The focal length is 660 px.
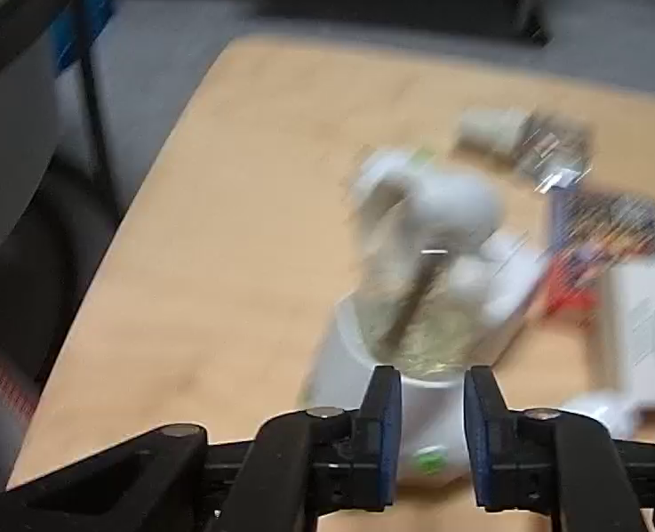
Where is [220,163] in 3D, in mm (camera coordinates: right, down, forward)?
(-59, -55, 356)

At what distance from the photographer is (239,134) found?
377 millimetres

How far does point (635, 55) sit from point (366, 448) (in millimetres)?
1451

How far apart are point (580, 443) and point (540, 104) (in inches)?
14.51

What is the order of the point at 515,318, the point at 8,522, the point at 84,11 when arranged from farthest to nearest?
the point at 84,11
the point at 515,318
the point at 8,522

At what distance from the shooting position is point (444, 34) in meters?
1.289

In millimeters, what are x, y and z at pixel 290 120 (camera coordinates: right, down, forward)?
(-23, -86, 390)

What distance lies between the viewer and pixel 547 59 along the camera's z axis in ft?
4.088

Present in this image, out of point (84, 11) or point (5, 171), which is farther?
point (84, 11)

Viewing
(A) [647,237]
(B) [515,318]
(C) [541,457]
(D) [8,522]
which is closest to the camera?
(D) [8,522]

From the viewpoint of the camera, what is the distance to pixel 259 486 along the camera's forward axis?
84 mm

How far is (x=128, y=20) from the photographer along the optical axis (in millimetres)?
1296

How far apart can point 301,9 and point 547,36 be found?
0.527 m

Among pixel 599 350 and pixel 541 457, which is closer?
pixel 541 457

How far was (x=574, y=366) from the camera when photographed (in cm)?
26.7

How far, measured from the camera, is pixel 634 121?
409 mm

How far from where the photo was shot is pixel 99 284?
0.953ft

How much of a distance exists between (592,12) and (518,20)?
0.894ft

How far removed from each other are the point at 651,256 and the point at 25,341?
0.638 metres

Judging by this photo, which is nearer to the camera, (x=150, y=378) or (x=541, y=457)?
(x=541, y=457)

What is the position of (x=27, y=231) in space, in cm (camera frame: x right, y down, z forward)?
(-39.8, -4.0, 81.2)

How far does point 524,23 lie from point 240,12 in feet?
1.976

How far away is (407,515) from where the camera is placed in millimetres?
216
